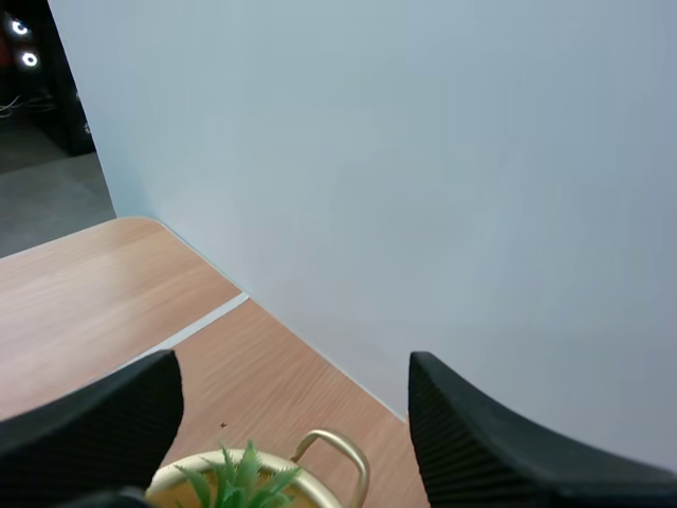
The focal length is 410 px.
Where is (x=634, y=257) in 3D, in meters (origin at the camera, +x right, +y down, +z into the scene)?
(0.139, 0.000, 0.193)

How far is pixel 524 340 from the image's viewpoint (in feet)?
0.84

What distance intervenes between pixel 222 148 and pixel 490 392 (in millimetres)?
310

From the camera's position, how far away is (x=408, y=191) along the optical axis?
0.867 ft

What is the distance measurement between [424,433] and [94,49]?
554 mm

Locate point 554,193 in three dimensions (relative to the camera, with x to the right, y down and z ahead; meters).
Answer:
(0.107, -0.033, 0.204)

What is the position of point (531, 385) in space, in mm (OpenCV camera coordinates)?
(125, 84, 267)

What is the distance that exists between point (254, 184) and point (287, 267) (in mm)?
84

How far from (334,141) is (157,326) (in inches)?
10.72

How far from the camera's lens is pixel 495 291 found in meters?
0.25

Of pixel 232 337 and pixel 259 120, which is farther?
pixel 232 337

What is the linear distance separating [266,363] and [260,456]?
0.15 metres

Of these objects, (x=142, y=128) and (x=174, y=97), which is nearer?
(x=174, y=97)

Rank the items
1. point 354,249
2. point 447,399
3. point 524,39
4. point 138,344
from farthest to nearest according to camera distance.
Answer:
point 138,344, point 354,249, point 524,39, point 447,399

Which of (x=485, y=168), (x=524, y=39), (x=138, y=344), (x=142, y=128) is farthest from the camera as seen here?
(x=142, y=128)

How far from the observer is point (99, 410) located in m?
0.08

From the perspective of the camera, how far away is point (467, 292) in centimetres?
26.9

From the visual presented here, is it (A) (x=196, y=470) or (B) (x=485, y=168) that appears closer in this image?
(B) (x=485, y=168)

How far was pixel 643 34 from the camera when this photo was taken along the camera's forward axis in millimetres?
156

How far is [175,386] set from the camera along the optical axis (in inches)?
4.25

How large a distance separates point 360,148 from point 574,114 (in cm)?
13.1

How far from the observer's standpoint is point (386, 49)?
0.23 m

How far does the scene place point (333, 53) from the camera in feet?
0.84
